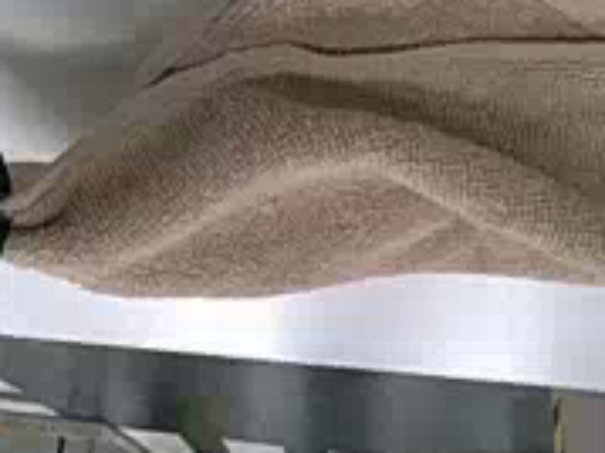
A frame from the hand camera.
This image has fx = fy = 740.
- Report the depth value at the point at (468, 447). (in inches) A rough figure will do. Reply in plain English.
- That's 222 in.
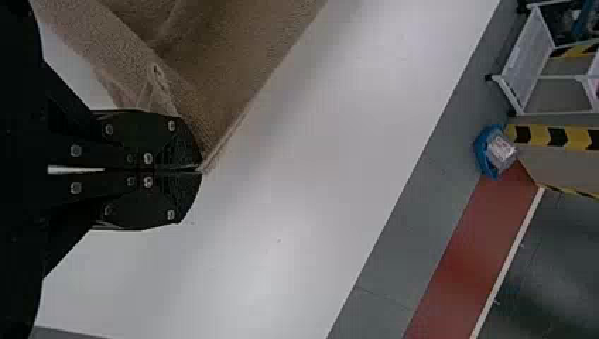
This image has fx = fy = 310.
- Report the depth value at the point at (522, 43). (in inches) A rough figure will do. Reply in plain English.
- That's 74 in.
